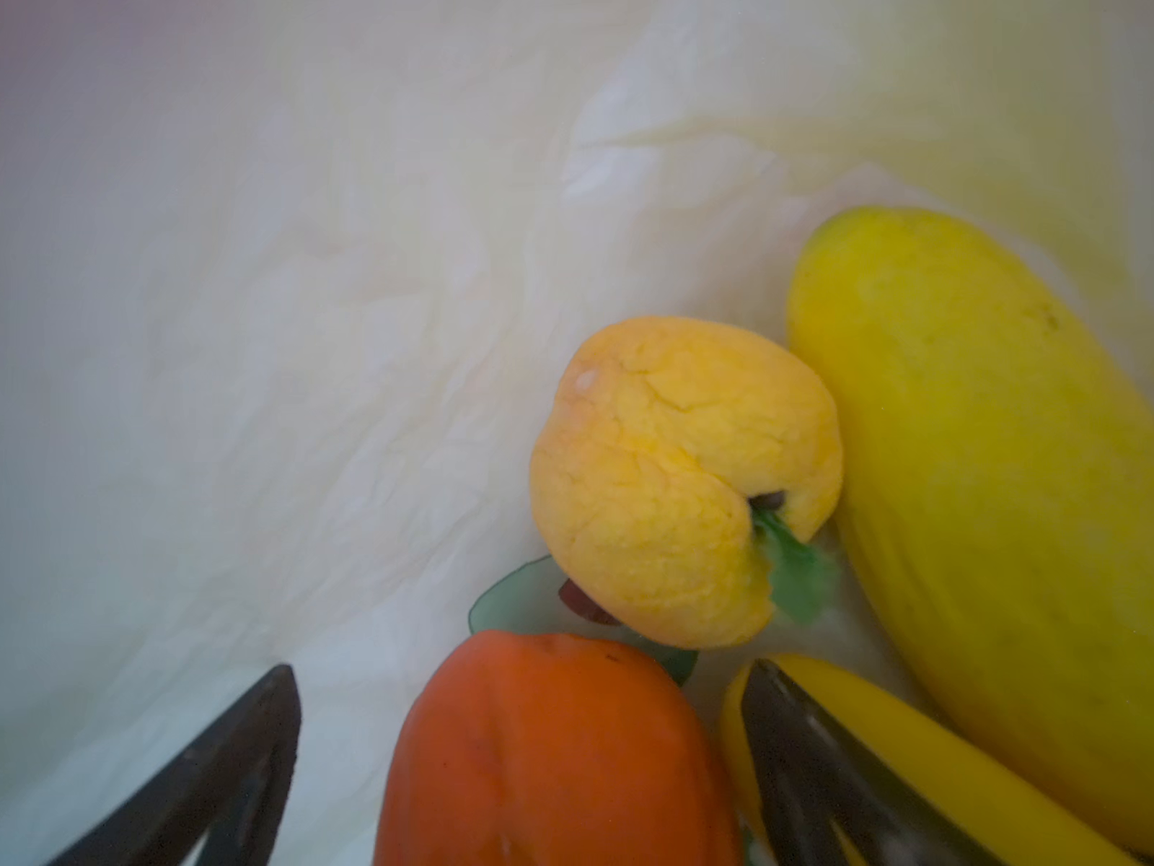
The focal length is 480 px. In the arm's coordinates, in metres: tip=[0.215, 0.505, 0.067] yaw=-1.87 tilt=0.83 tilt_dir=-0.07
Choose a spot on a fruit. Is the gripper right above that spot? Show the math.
Fruit: pixel (557, 762)
Going straight down, the gripper lands at: (515, 688)
Offset right in the picture ≈ 0.009 m
Offset up in the picture ≈ -0.009 m
Picture right, in the arm's axes = (cos(yaw), sin(yaw)) = (cos(-1.87), sin(-1.87)) = (-0.295, -0.956)
Picture up, in the arm's axes = (-sin(yaw), cos(yaw)) = (0.956, -0.295)
Move = offset right × picture right + offset up × picture up = 0.009 × (-0.295, -0.956) + (-0.009) × (0.956, -0.295) = (-0.011, -0.006) m
Goal = tip + move = (0.215, 0.505) + (-0.011, -0.006) = (0.204, 0.499) m
Length of the move = √((-0.011)² + (-0.006)²) = 0.013 m
Lined up (within 0.02 m)? 0.013 < 0.02, so yes
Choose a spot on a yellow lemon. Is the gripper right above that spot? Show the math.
Yellow lemon: pixel (692, 422)
Going straight down, the gripper lands at: (515, 688)
Offset right in the picture ≈ 0.038 m
Offset up in the picture ≈ 0.046 m
Picture right, in the arm's axes = (cos(yaw), sin(yaw)) = (cos(-1.87), sin(-1.87)) = (-0.295, -0.956)
Picture up, in the arm's axes = (-sin(yaw), cos(yaw)) = (0.956, -0.295)
Move = offset right × picture right + offset up × picture up = 0.038 × (-0.295, -0.956) + 0.046 × (0.956, -0.295) = (0.033, -0.050) m
Goal = tip + move = (0.215, 0.505) + (0.033, -0.050) = (0.248, 0.455) m
Length of the move = √(0.033² + (-0.050)²) = 0.060 m
Lined up (within 0.02 m)? 0.060 ≥ 0.02, so no
